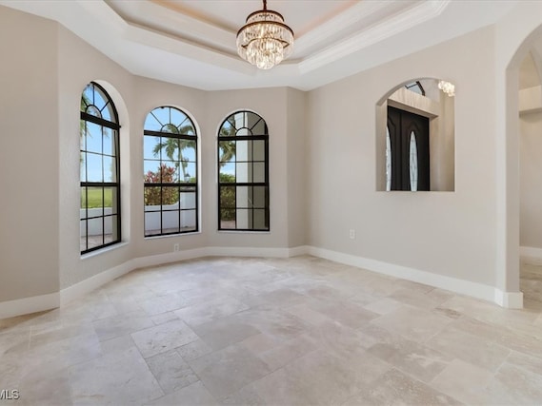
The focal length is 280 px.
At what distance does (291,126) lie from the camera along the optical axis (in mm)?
5007

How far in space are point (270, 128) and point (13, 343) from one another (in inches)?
166

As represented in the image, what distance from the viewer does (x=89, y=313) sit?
2.71m

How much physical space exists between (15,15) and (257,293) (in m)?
3.76

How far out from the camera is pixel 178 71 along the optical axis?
414cm

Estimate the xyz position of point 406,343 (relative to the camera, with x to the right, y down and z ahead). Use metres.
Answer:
(1.05, 1.10, 2.25)

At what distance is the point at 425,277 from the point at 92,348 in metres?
3.69

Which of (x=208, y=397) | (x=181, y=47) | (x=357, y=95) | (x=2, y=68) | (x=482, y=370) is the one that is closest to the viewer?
(x=208, y=397)

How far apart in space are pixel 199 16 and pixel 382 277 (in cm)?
411

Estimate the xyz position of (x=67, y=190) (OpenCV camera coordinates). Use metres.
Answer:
(-2.24, -0.14, 3.01)

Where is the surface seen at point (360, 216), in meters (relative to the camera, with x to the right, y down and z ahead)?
(1.37, 0.21, 4.43)

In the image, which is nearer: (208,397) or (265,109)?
(208,397)

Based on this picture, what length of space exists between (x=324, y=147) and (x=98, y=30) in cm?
352

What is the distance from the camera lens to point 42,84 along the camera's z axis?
2.78 meters

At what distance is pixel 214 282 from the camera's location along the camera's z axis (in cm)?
363

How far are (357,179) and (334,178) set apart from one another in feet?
1.42

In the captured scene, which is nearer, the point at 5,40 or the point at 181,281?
the point at 5,40

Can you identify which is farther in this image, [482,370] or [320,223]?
[320,223]

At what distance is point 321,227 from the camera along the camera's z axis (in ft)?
16.5

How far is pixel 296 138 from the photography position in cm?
508

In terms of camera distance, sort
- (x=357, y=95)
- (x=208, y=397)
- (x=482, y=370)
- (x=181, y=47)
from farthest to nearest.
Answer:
(x=357, y=95) > (x=181, y=47) > (x=482, y=370) > (x=208, y=397)

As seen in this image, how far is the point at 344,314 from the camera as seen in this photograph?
2.76 m

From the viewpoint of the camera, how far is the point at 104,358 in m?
1.97
